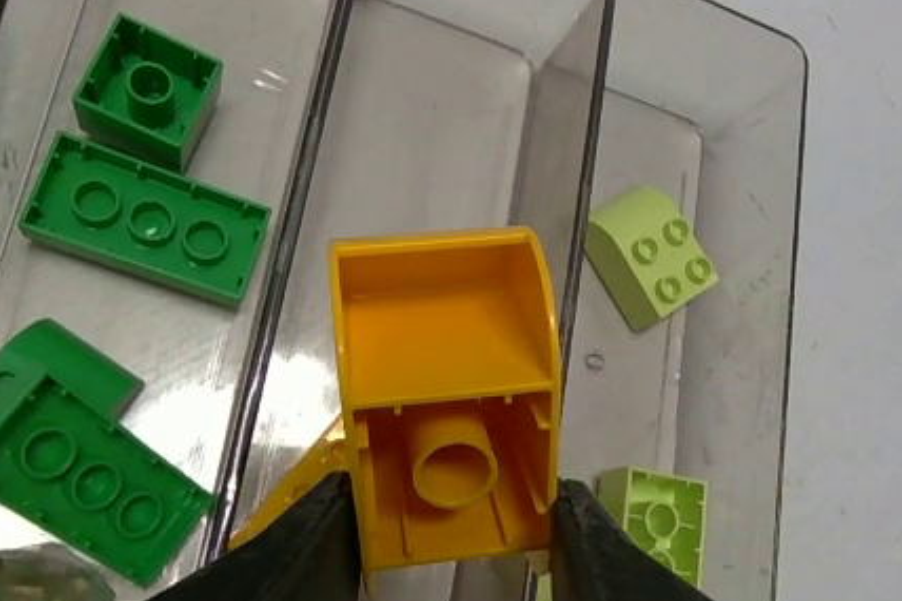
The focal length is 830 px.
Query: whats the distance gripper tips -> the small green brick at 652,264
(1) 174 mm
(2) 97 mm
(3) 556 mm
(4) 311 mm
Result: 1
Query: How far apart are the fingertips and the green lego at 108,207?
(1) 161 mm
(2) 276 mm
Result: 1
